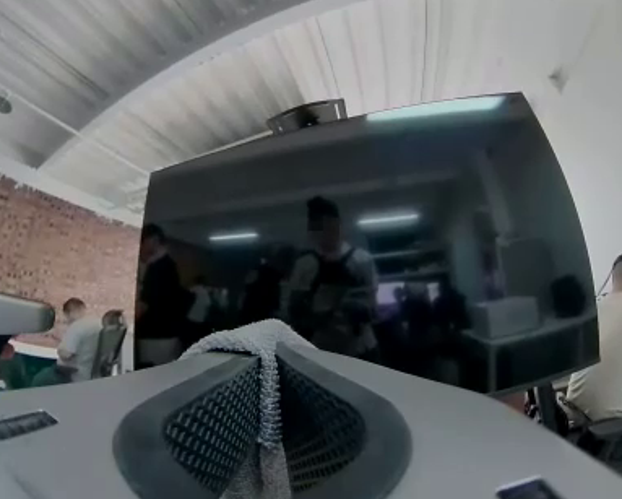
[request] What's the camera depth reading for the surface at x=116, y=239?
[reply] ~3.11 meters
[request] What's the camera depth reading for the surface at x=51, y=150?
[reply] ~1.74 meters
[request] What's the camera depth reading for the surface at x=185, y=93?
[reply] ~1.65 meters
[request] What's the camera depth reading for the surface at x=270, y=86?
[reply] ~1.75 meters
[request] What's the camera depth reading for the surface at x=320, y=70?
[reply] ~1.64 meters
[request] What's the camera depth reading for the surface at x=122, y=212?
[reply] ~3.22 meters
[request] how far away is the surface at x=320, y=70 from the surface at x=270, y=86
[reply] ~0.44 meters
